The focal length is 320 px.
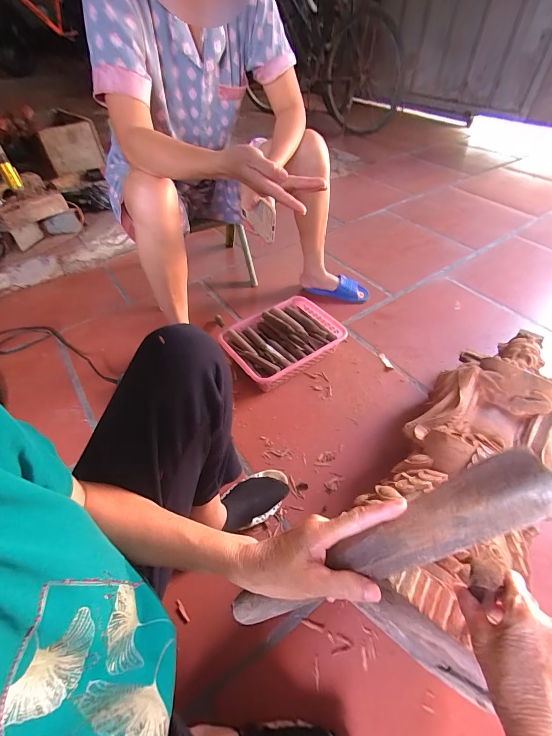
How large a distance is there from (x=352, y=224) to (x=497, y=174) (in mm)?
1133

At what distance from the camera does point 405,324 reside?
1.056 metres

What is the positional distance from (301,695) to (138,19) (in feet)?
3.663

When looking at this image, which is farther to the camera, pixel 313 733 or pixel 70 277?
pixel 70 277

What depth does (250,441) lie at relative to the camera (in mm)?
779

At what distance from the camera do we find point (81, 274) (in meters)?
1.236

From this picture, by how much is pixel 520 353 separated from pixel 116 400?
0.899 m

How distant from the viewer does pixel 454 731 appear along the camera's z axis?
1.539ft

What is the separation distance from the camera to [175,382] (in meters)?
0.377

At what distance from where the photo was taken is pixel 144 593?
318mm

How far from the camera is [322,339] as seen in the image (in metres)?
0.922

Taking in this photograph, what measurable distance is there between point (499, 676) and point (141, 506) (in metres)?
0.358

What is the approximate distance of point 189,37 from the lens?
610 millimetres

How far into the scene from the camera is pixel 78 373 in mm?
930

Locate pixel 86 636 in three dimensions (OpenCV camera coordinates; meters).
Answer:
(-0.138, 0.196, 0.236)

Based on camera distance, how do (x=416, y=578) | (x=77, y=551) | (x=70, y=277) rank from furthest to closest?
(x=70, y=277), (x=416, y=578), (x=77, y=551)

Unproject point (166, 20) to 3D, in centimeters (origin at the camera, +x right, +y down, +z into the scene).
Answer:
(-19.5, -62.1, 57.9)

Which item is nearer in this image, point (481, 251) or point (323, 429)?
point (323, 429)

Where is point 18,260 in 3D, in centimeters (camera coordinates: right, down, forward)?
(-92.6, -38.8, 116.6)

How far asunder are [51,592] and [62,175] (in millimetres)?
2065

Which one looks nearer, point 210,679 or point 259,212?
point 210,679

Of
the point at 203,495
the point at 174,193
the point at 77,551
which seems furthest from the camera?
the point at 174,193

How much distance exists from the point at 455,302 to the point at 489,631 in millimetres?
1040
